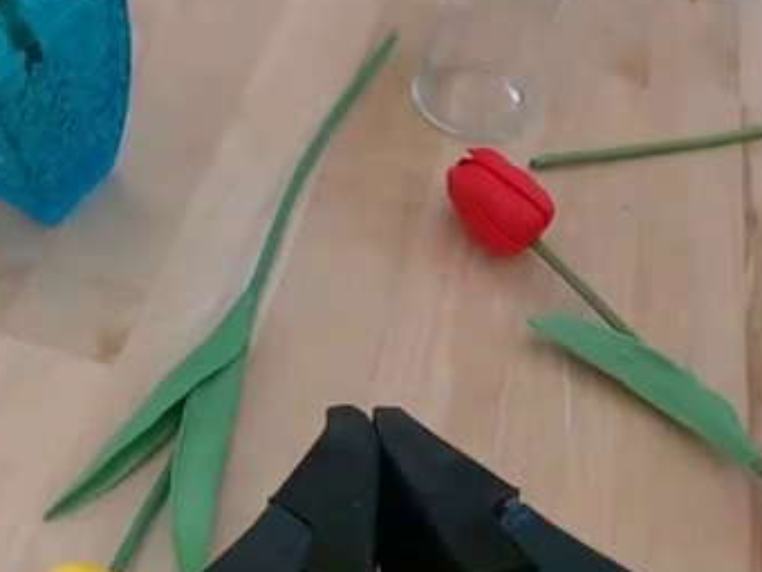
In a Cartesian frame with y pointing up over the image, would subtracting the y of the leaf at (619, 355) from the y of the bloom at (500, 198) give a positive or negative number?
positive
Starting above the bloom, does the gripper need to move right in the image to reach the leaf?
yes
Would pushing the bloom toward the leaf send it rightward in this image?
yes
